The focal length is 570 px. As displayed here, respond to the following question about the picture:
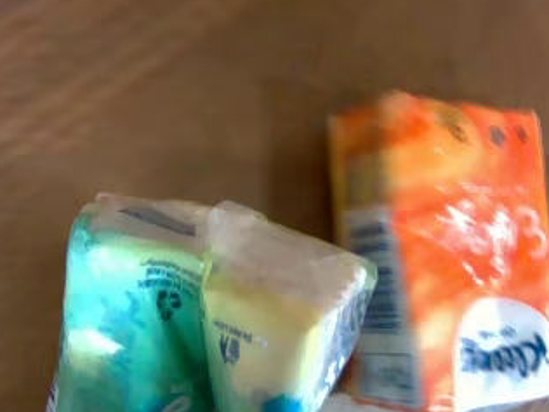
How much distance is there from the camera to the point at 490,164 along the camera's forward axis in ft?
0.446

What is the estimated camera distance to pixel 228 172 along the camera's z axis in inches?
5.18

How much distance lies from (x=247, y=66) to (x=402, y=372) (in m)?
0.080

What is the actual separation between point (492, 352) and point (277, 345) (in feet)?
0.260

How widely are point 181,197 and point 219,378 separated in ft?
0.195

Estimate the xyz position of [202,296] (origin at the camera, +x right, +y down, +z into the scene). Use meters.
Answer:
(-0.010, 0.012, 0.074)

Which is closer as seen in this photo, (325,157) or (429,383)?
(429,383)

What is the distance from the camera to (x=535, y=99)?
192mm

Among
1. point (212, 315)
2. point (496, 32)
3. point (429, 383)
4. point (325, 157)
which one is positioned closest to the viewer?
point (212, 315)

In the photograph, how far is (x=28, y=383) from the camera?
103mm

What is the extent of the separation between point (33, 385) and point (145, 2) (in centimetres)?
8.5

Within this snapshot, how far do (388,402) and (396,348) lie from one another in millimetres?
13

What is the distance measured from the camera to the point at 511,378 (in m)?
0.131

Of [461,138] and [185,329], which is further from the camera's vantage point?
[461,138]

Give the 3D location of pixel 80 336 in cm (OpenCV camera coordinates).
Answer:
(-2.8, 1.9, 8.1)

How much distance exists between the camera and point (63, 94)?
0.384 ft

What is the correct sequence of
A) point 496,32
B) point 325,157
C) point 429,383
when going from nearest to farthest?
1. point 429,383
2. point 325,157
3. point 496,32

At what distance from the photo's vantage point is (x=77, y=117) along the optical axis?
0.386ft

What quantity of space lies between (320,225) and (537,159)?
2.28 inches

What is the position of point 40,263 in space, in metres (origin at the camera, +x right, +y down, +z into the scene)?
(-0.046, 0.011, 0.109)

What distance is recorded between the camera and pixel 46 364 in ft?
0.346

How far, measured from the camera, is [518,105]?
18.7 centimetres

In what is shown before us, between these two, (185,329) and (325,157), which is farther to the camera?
(325,157)
